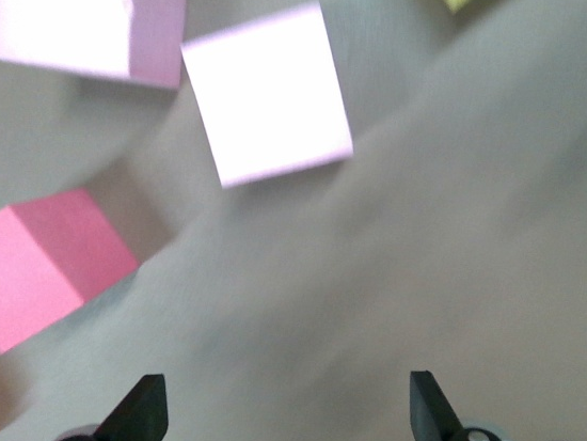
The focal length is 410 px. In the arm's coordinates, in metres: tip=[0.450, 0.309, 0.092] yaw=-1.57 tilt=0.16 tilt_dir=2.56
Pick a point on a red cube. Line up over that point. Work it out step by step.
Red cube: pixel (38, 272)
Spot straight below the gripper: (312, 284)
Gap right in the image ≈ -0.131 m
Gap up in the image ≈ 0.027 m
Image right, in the arm's axes = (cos(yaw), sin(yaw)) = (cos(-1.57), sin(-1.57)) = (0.001, -1.000)
Image up, in the arm's axes = (-sin(yaw), cos(yaw)) = (1.000, 0.001)
Move = gap right · image right + gap up · image up = -0.131 · (0.001, -1.000) + 0.027 · (1.000, 0.001) = (0.027, 0.131) m
Target = tip + move = (0.450, 0.309) + (0.027, 0.131) = (0.477, 0.440) m
Distance to move = √(0.027² + 0.131²) = 0.134 m
Lined up before the move (within 0.02 m)? 0.134 ≥ 0.02, so no
